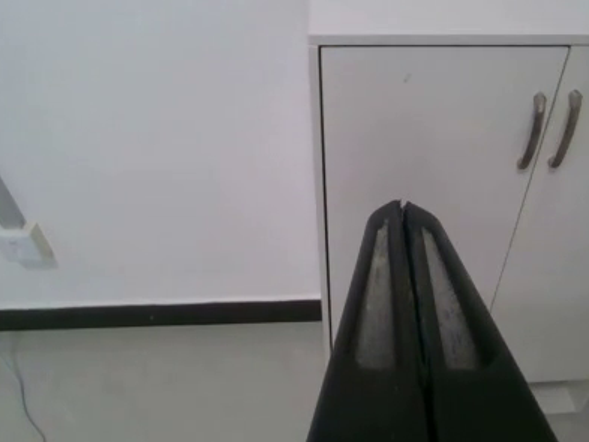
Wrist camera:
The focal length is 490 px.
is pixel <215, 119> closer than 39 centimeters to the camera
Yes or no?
No
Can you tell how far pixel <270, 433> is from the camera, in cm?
102.2 centimeters
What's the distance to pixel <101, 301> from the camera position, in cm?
120.0 centimeters
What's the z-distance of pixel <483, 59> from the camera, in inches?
18.7 inches
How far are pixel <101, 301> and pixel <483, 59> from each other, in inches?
40.3 inches
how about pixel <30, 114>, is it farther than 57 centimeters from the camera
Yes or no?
Yes
